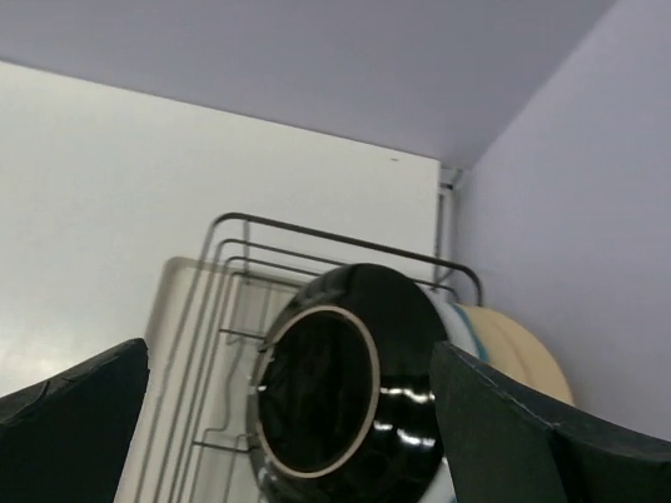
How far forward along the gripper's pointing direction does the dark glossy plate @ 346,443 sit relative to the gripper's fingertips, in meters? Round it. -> roughly 0.06 meters
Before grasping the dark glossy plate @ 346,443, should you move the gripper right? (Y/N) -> Y
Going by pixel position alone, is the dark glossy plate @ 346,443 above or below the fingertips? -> below
